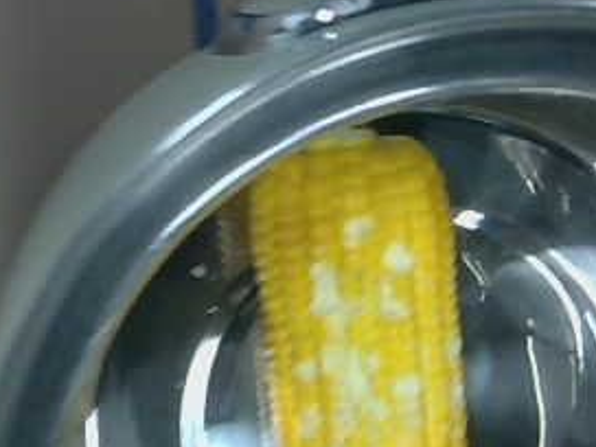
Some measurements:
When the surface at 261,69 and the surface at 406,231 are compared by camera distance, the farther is the surface at 406,231.
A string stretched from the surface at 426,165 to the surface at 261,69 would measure 6.5 centimeters.
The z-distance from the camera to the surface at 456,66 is 21.0 centimeters.
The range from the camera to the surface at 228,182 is 20.4 centimeters.
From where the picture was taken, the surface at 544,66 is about 21.5 centimeters away.
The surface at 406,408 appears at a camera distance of 25.2 centimeters.
